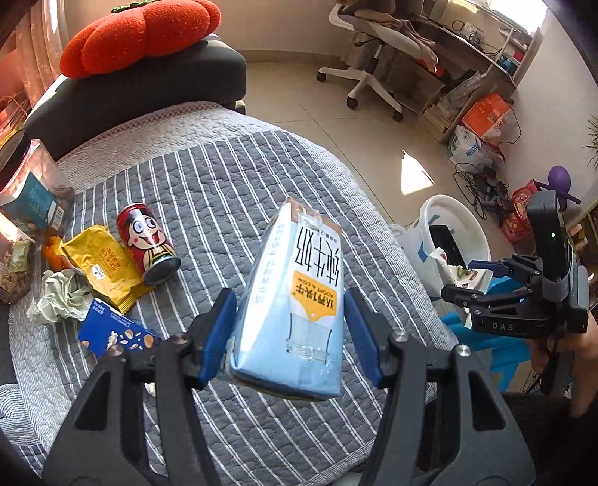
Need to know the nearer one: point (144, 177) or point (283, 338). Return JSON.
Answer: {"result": "point (283, 338)"}
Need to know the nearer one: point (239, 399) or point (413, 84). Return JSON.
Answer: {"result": "point (239, 399)"}
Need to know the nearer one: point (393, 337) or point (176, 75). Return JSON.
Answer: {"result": "point (393, 337)"}
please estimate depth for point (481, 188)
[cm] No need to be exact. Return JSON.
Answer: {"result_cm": 102}
